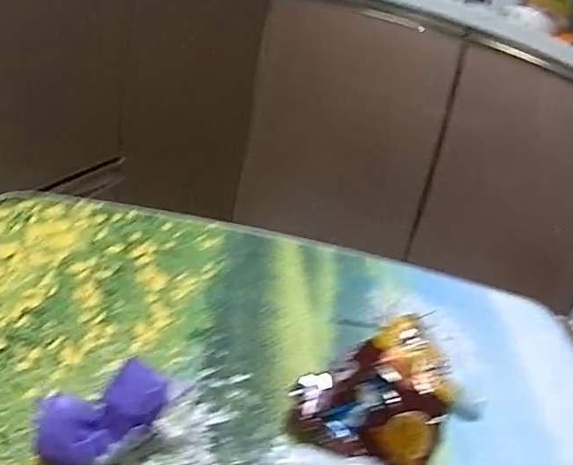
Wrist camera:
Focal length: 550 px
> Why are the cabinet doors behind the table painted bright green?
They aren't bright green; the cabinet doors are a brownish colour.
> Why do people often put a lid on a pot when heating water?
A lid traps heat, so the water boils sooner.
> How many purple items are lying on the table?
There is one purple item on the table.
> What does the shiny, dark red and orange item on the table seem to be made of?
It seems to be made of glossy plastic or foil packaging.
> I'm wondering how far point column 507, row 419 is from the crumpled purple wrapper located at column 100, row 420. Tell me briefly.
Straight line: 278mm.
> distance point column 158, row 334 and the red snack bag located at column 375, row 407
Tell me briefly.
About 149mm apart.
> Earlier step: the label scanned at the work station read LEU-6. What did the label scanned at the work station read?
LEU-6
